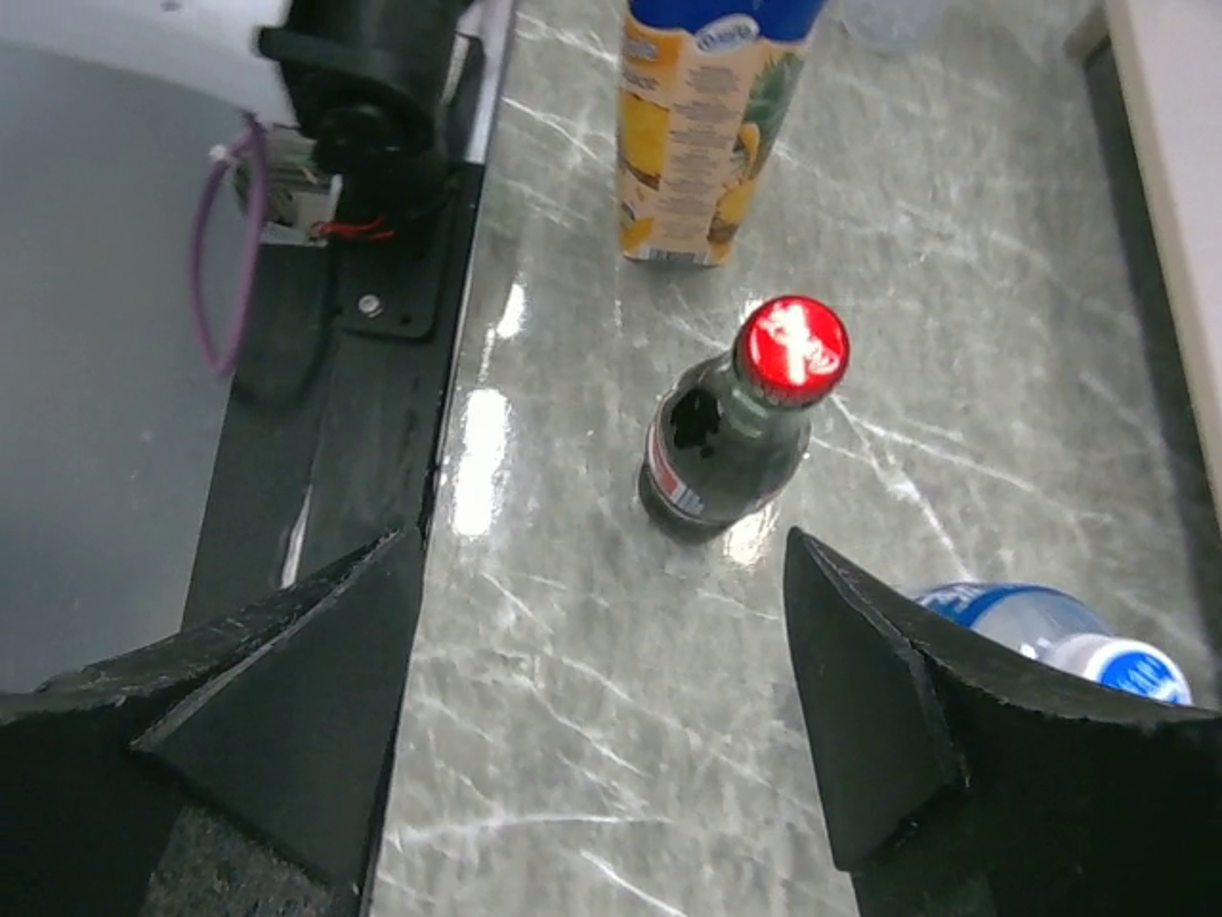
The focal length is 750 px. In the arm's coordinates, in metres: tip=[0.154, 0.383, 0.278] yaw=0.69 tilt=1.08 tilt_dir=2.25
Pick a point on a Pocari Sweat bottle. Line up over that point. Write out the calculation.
Pocari Sweat bottle: pixel (1041, 621)
Spot straight below the gripper: (611, 589)
Error right in the picture ≈ 0.140 m
Error up in the picture ≈ -0.016 m
Picture right, in the arm's axes = (cos(yaw), sin(yaw)) = (cos(0.69), sin(0.69)) = (0.771, 0.637)
Picture up, in the arm's axes = (-sin(yaw), cos(yaw)) = (-0.637, 0.771)
Move = error right * picture right + error up * picture up = 0.140 * (0.771, 0.637) + (-0.016) * (-0.637, 0.771) = (0.118, 0.077) m
New position = tip + move = (0.154, 0.383) + (0.118, 0.077) = (0.272, 0.460) m
Distance to move = sqrt(0.118^2 + 0.077^2) = 0.141 m
Lined up already (within 0.02 m)? 0.141 >= 0.02, so no
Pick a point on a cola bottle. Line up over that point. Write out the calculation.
Cola bottle: pixel (728, 434)
Spot straight below the gripper: (611, 589)
Error right in the picture ≈ 0.037 m
Error up in the picture ≈ 0.041 m
Picture right, in the arm's axes = (cos(yaw), sin(yaw)) = (cos(0.69), sin(0.69)) = (0.771, 0.637)
Picture up, in the arm's axes = (-sin(yaw), cos(yaw)) = (-0.637, 0.771)
Move = error right * picture right + error up * picture up = 0.037 * (0.771, 0.637) + 0.041 * (-0.637, 0.771) = (0.002, 0.055) m
New position = tip + move = (0.154, 0.383) + (0.002, 0.055) = (0.156, 0.438) m
Distance to move = sqrt(0.002^2 + 0.055^2) = 0.055 m
Lined up already (within 0.02 m)? 0.055 >= 0.02, so no
